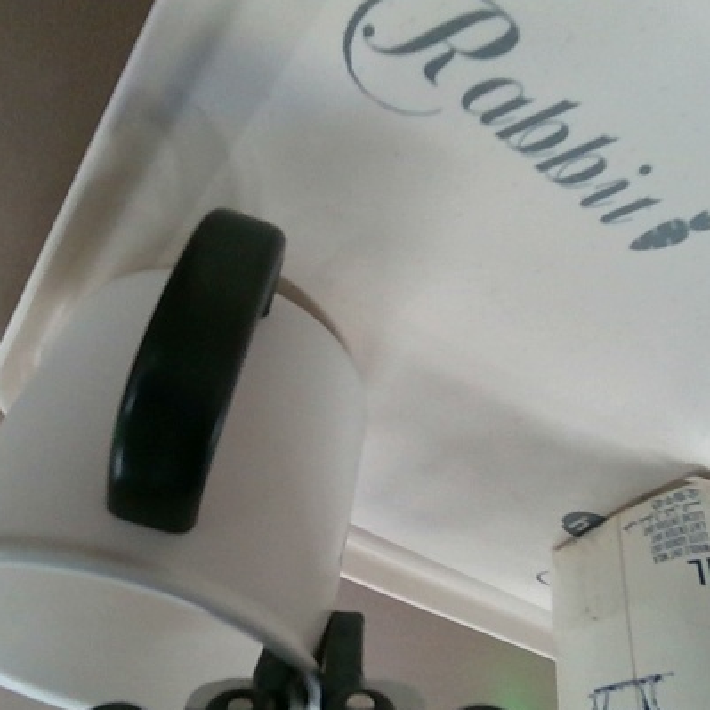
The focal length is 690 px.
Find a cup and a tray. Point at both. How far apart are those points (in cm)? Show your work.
Cup: at (148, 486), depth ≈ 11.3 cm
Tray: at (534, 319), depth ≈ 17.6 cm
Offset across the image ≈ 8.7 cm
Depth offset = 17.6 - 11.3 = 6.3 cm
Distance = √(offset across the image² + depth offset²) = √(8.7² + 6.3²) = 10.7 cm
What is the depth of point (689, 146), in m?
0.136
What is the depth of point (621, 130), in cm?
13.5
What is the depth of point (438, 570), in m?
0.290
